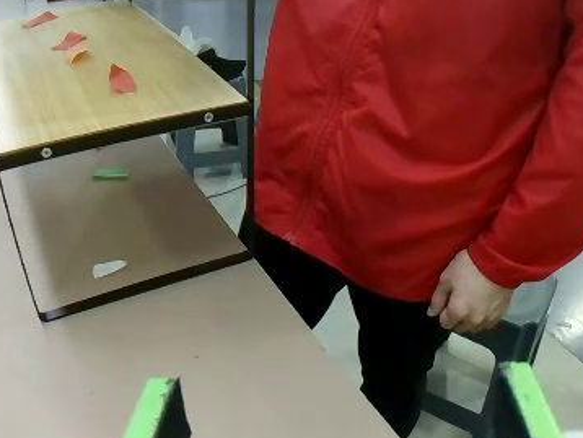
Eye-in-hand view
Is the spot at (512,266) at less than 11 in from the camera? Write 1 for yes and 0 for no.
0
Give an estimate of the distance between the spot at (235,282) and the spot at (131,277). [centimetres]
The distance is about 9.8 cm.
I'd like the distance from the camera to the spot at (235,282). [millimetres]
The spot at (235,282) sits about 535 mm away.
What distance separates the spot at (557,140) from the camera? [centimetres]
The camera is 44.0 cm from the spot at (557,140).
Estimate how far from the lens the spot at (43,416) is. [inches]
The spot at (43,416) sits about 15.6 in away.
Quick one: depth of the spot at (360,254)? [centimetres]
The depth is 61.8 cm.
